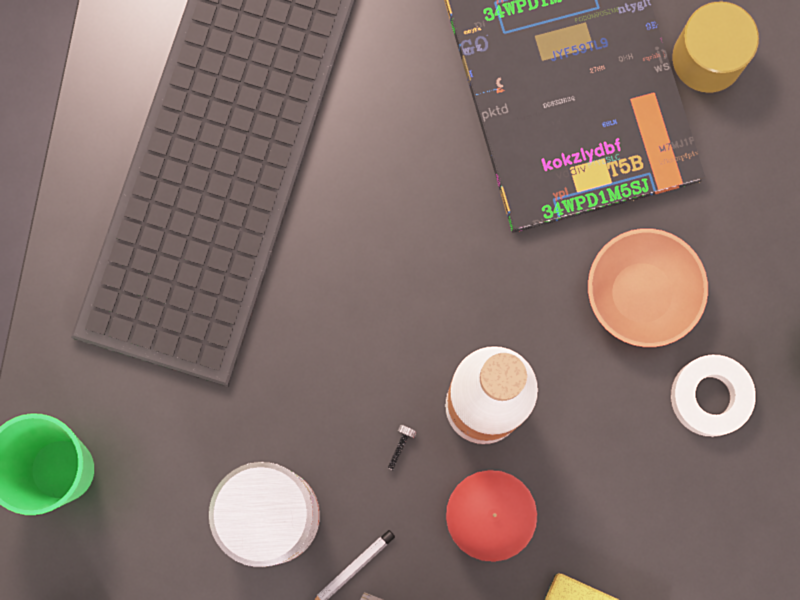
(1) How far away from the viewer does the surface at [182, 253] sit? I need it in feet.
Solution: 4.0ft
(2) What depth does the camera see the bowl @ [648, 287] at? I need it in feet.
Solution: 4.0ft
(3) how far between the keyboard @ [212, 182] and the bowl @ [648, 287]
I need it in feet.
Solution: 1.2ft
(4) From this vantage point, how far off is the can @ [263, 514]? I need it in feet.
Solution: 3.5ft
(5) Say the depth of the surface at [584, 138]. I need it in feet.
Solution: 4.0ft
